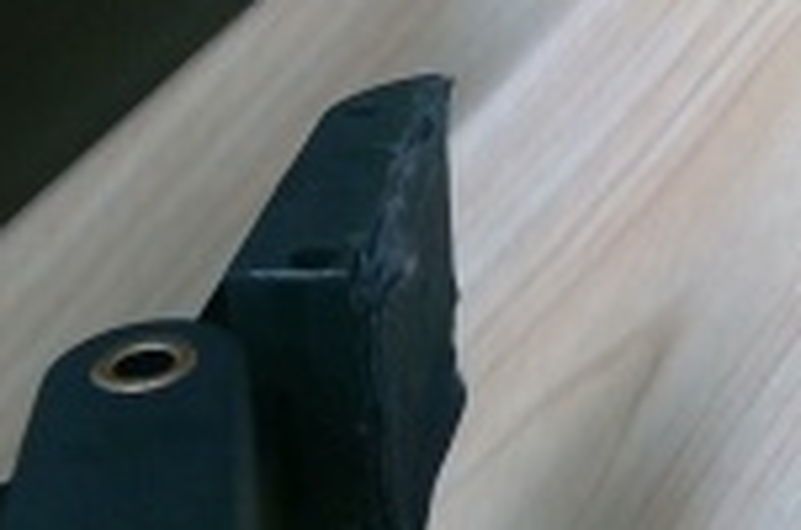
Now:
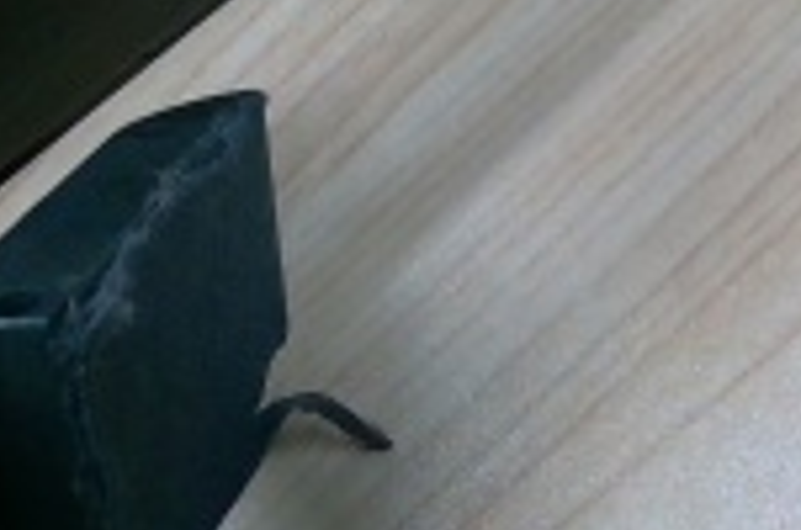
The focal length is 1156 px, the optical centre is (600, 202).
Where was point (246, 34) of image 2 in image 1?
[87, 198]
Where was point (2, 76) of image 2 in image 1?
out of view
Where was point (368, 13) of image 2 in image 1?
[188, 176]
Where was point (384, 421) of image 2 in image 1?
hidden
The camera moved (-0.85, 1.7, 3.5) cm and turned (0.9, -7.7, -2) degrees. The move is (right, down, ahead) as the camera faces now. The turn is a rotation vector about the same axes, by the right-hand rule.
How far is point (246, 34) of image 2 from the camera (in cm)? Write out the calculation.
In image 1: (87, 198)
Lens distortion: small
Without the rotation = (87, 198) rotated by (-0.9, 7.7, 2) degrees = (264, 202)
Shift in y = 202 - 34 = 168 px
Pixels from centre = 202 - 202 = 0 px
Depth = (focal length * move down - pixels from centre * move ahead) / shift = (1156 * 1.7 - 0 * 3.5) / 168 = (1965.2 - 0) / 168 = 1965.2 / 168 = 11.7 cm
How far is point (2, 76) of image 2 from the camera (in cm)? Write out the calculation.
In image 1: out of view, so can't triangulate
Depth ≈ 10.0 cm
